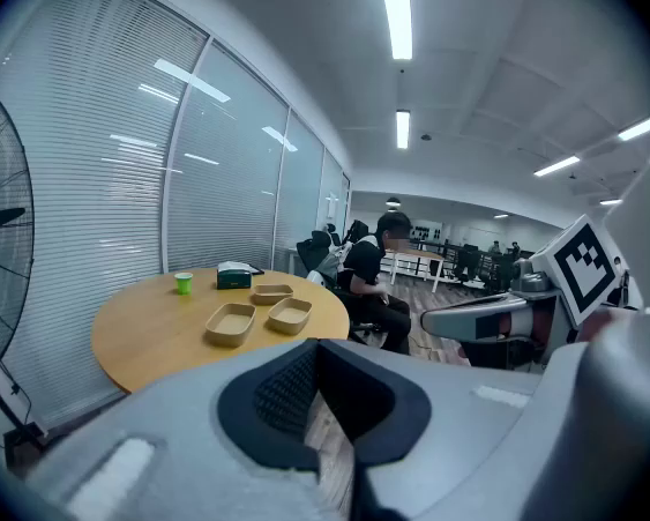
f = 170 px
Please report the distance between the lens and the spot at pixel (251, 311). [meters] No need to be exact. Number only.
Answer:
0.5
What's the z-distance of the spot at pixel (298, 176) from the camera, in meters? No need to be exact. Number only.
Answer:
2.0
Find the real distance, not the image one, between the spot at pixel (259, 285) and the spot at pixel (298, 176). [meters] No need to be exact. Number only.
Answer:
1.7
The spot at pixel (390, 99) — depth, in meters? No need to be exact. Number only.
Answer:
2.1
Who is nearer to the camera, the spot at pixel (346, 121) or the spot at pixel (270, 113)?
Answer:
spot at pixel (270, 113)
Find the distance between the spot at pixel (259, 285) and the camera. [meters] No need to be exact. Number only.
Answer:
0.7
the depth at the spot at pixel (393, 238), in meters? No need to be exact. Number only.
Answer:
1.1
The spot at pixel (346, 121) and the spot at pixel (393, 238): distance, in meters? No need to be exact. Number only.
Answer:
3.1
